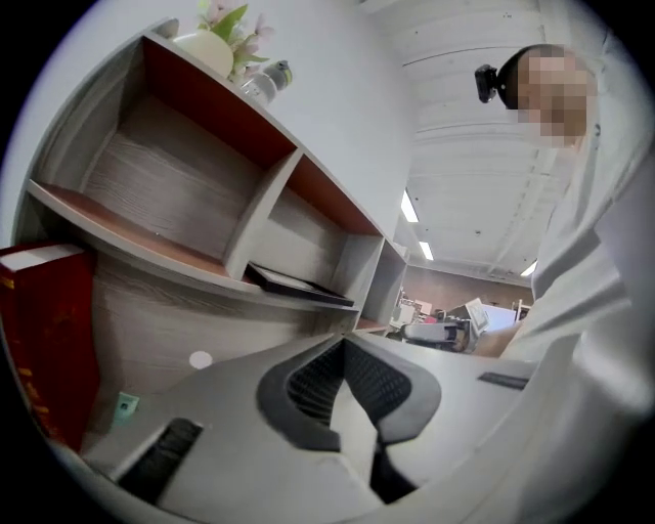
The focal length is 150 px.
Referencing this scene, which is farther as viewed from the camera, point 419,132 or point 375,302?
point 419,132

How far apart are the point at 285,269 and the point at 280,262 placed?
22 mm

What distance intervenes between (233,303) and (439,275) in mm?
5782

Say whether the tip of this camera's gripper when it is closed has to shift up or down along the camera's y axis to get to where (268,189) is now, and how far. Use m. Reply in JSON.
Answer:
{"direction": "up", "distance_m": 0.152}

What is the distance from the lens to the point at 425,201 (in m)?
2.51

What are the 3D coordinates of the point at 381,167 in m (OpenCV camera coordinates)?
(0.205, -0.401, 0.597)

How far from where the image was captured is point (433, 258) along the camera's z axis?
15.313 feet

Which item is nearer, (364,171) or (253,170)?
(253,170)

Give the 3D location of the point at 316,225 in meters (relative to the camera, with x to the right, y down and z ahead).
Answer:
(-0.046, -0.091, 0.406)

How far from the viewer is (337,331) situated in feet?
1.31

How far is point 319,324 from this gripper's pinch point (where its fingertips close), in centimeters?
37.0

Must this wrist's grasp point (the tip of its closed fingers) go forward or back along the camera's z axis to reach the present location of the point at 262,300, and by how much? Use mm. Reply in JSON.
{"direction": "forward", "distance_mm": 210}

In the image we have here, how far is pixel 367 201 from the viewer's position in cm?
56.1

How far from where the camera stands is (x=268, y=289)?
0.19 metres

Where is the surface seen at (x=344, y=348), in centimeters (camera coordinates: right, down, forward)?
(0.7, 6.2, 9.8)

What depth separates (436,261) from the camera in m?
4.60

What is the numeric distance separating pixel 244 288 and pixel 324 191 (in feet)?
0.76

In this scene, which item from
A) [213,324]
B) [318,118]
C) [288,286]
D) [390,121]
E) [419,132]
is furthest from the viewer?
[419,132]

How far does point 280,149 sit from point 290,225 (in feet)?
0.57

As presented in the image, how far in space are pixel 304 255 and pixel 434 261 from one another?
17.869 feet

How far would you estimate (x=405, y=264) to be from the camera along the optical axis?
597 mm

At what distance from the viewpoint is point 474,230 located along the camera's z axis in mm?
2544

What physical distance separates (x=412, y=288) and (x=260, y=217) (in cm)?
567.0

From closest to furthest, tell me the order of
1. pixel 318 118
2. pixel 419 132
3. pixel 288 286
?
pixel 288 286 → pixel 318 118 → pixel 419 132

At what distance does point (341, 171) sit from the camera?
43.8 centimetres

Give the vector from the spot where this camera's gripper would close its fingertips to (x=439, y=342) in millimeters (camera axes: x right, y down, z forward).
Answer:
(183, 97, 117)
